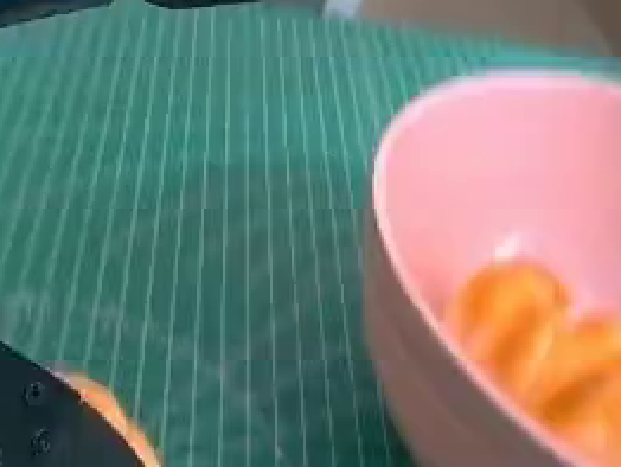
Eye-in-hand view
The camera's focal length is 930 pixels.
[request] Judging from the image, how far is pixel (x=337, y=342) from pixel (x=271, y=306)?
a) 96 mm
b) 15 mm
c) 28 mm
d) 52 mm
[reply] c
[request] Taking depth into account, what's the distance between pixel (x=205, y=456) and pixel (x=141, y=20)?
a) 271 mm
b) 146 mm
[reply] a
[request] In terms of distance from the camera, does pixel (x=415, y=430) exceed pixel (x=141, y=20)?
a) Yes
b) No
[reply] b
[request] Estimate the camera's range to pixel (x=337, y=342).
a) 180 mm
b) 723 mm
c) 90 mm
d) 360 mm
[reply] d
[request] Depth to pixel (x=205, y=456), please.
a) 157 mm
b) 309 mm
[reply] b
